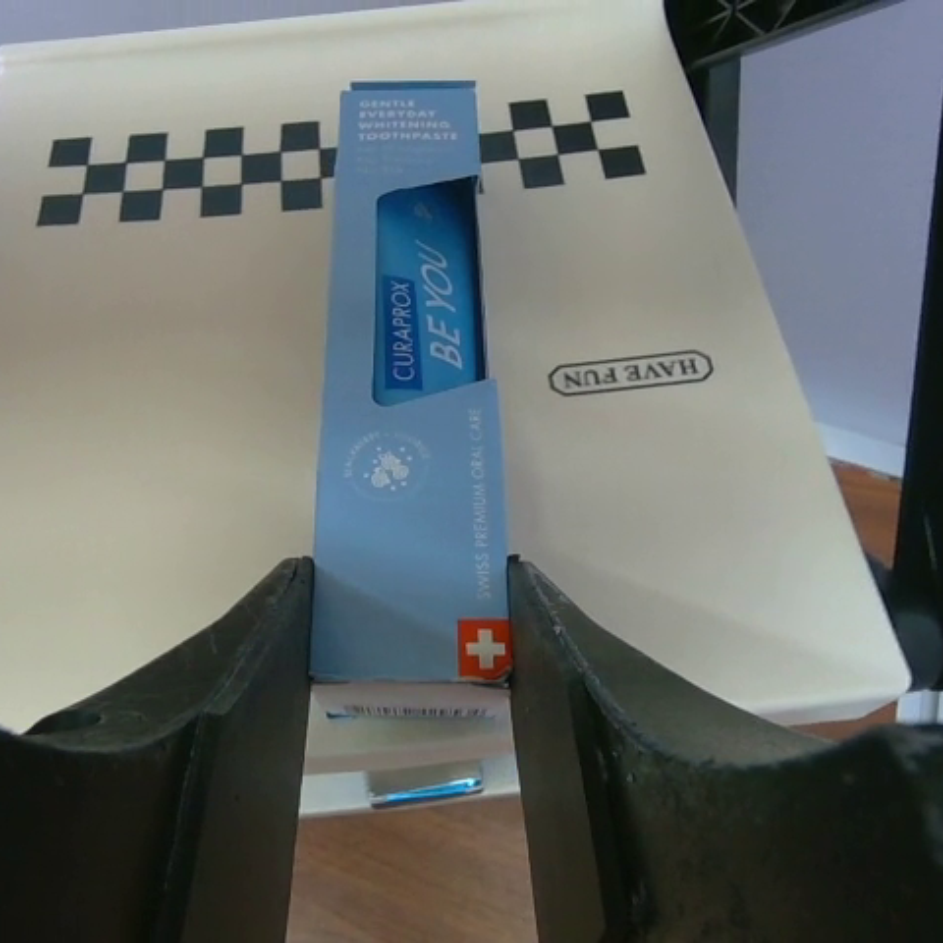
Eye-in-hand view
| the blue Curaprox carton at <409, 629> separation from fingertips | 1.8 centimetres. |
